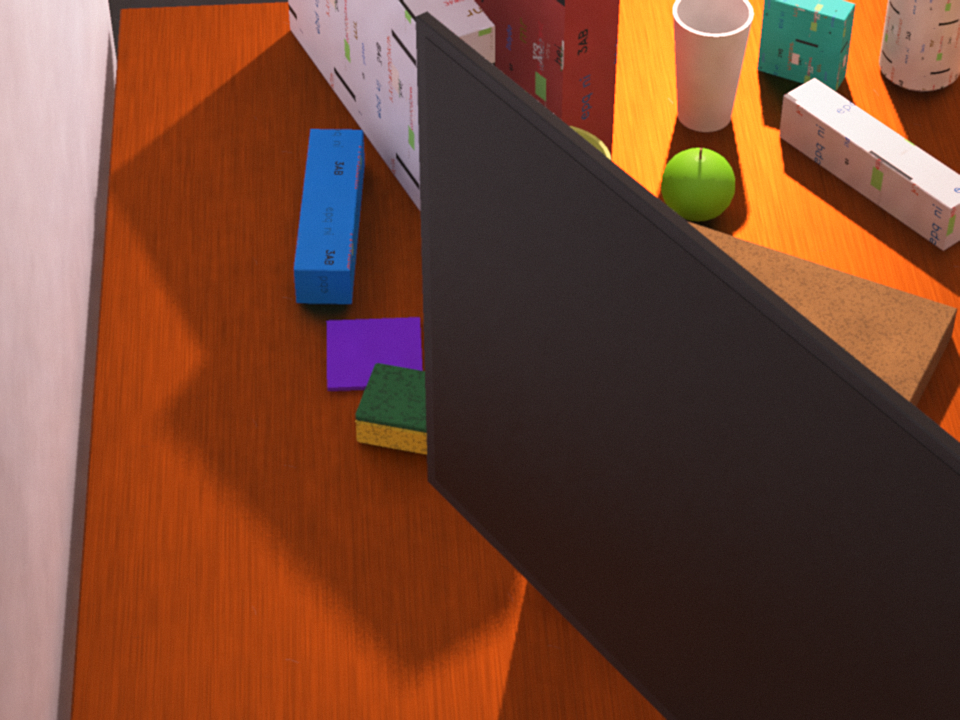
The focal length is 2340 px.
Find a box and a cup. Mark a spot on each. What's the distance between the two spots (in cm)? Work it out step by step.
Box: at (874, 161), depth: about 190.6 cm
Cup: at (709, 59), depth: about 193.2 cm
Offset across the image: about 15.8 cm
Depth offset = 193.2 - 190.6 = 2.6 cm
Straight-line distance = sqrt(offset across the image^2 + depth offset^2) = sqrt(15.8^2 + 2.6^2) = 16.0 cm
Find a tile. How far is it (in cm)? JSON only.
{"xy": [369, 349], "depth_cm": 180.8}
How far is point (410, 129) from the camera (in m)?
1.880
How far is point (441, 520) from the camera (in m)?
1.690
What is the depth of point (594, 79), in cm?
188.3
